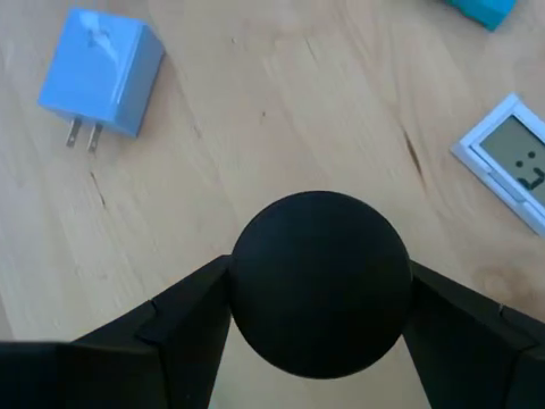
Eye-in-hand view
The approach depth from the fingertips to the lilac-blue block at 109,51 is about 106 millimetres.
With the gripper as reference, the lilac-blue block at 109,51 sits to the left.
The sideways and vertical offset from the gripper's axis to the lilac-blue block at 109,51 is 97 millimetres left and 67 millimetres up.
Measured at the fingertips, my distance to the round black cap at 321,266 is 23 millimetres.
